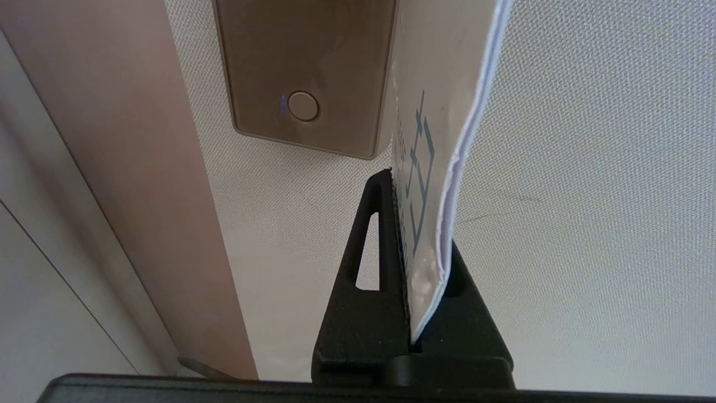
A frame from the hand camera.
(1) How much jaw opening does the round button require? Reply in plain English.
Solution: Around 0.015 meters across.
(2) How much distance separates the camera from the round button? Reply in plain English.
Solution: The camera is 0.161 meters from the round button.
